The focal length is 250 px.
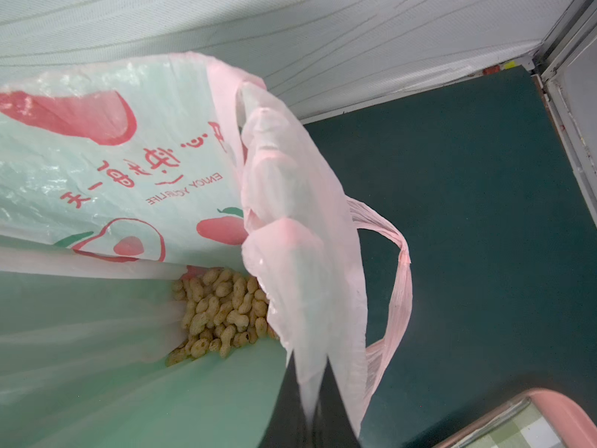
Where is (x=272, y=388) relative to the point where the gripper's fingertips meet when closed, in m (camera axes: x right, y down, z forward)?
(-0.024, 0.080, 0.117)

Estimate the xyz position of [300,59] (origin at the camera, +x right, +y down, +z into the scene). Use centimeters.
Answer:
(0.3, -19.4, 31.3)

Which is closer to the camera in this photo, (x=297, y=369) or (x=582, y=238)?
(x=297, y=369)

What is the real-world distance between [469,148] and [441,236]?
11.3 centimetres

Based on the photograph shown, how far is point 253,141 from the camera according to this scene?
9.3 cm

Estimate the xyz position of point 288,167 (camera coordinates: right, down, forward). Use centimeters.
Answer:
(-0.3, -1.9, 9.0)

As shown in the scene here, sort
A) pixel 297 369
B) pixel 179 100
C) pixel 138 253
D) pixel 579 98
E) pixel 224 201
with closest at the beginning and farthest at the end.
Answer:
pixel 297 369 → pixel 179 100 → pixel 224 201 → pixel 138 253 → pixel 579 98

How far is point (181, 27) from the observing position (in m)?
0.264

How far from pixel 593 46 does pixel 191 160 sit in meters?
0.489

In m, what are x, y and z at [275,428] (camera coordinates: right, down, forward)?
(-0.006, 0.048, 0.064)

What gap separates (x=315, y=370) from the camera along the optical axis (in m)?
0.079

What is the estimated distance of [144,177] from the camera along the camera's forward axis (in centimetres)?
15.7

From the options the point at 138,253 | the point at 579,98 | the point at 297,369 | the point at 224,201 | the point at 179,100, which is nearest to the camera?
the point at 297,369

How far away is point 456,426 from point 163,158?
35.8cm

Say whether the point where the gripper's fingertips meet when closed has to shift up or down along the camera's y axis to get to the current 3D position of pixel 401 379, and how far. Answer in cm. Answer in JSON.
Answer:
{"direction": "down", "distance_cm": 11.7}

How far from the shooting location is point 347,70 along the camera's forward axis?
1.099 ft

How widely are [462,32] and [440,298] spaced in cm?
30.5

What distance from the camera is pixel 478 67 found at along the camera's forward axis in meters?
0.333

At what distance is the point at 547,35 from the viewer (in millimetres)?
312

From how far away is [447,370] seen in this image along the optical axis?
10.88 inches

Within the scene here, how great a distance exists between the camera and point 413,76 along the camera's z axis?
13.53 inches

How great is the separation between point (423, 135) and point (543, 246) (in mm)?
182

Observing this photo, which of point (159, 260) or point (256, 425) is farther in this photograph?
point (159, 260)

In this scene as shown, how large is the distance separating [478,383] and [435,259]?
12.7 cm

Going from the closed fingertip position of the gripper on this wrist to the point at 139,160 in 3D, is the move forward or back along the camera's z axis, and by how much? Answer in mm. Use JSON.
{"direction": "forward", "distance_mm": 47}

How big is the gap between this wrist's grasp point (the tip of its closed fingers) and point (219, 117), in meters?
0.102

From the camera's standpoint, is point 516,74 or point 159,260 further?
point 516,74
